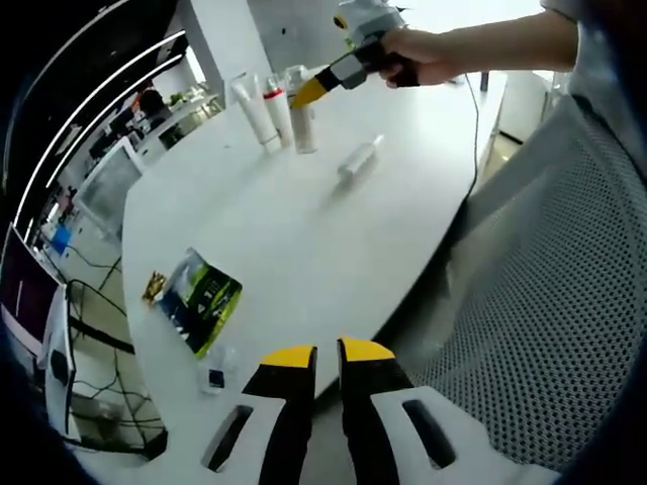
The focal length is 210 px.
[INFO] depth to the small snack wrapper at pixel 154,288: 0.285 m
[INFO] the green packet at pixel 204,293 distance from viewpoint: 0.254 m
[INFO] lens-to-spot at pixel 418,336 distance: 0.185 m
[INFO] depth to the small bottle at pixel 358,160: 0.301 m
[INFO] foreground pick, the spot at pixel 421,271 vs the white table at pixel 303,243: the spot at pixel 421,271
